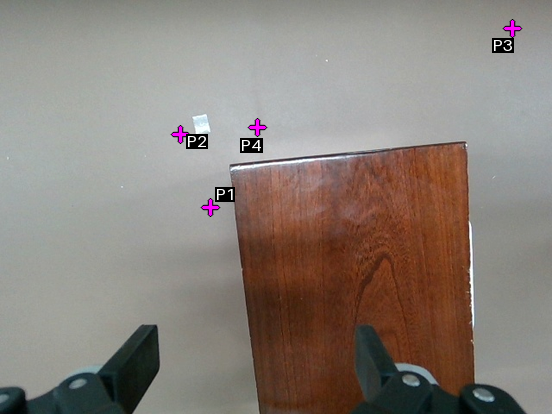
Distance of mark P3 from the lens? ~55.1 cm
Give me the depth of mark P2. ~54.5 cm
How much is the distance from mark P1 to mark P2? ~12.8 cm
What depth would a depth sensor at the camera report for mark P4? ~55.0 cm
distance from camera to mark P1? ~56.1 cm
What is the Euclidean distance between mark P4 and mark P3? ~45.5 cm
